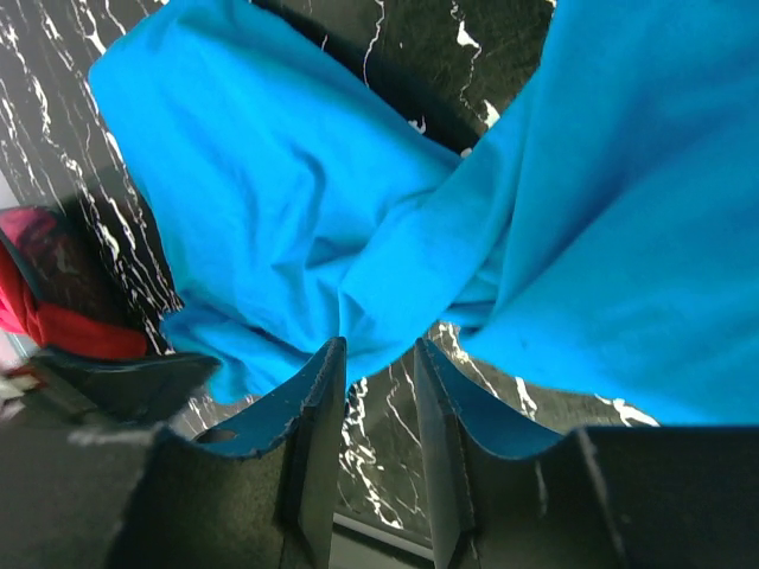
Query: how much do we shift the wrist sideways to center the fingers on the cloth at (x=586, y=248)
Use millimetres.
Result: Right 65 mm.
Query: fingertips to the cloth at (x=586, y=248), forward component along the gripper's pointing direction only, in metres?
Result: 0.022 m.
